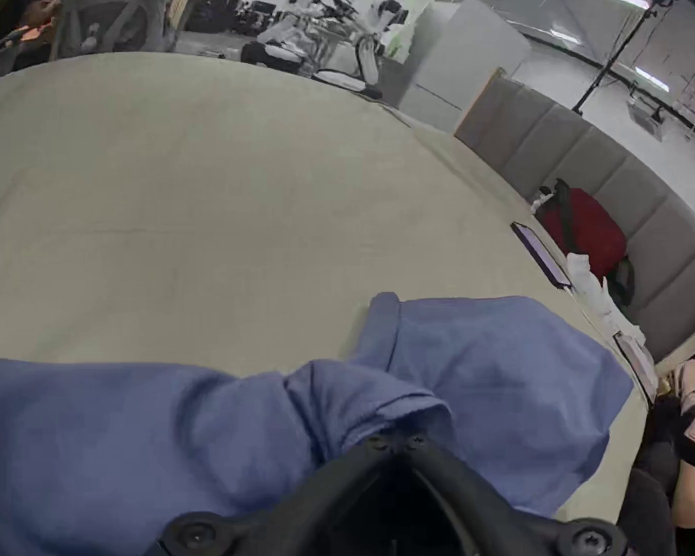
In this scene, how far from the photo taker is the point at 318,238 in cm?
20.8

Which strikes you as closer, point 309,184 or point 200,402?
point 200,402

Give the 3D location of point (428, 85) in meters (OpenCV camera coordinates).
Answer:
(0.740, -2.016, 2.462)

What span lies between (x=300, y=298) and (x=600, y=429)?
0.198 metres

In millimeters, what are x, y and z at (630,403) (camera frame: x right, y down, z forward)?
(380, 168, 227)

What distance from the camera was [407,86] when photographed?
8.236ft

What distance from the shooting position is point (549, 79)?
14.280 ft

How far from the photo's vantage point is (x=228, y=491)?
0.263 ft

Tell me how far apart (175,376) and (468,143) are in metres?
1.164

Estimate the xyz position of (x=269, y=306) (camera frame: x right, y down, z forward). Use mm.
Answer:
(-42, 14, 151)

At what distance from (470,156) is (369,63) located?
2.250 m

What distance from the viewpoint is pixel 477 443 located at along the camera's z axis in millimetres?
105

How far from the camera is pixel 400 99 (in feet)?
8.539

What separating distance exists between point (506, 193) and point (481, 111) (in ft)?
1.612

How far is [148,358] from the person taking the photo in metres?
0.105

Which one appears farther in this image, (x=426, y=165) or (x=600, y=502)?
(x=426, y=165)

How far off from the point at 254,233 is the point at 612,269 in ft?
2.453

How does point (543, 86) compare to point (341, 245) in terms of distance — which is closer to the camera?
point (341, 245)

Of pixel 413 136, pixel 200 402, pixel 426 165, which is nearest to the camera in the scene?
pixel 200 402

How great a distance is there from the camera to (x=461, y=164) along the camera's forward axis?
63.5cm

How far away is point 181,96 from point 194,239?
0.321 metres

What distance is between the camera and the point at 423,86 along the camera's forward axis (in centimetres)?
247.2

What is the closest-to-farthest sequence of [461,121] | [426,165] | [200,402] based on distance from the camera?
[200,402] → [426,165] → [461,121]
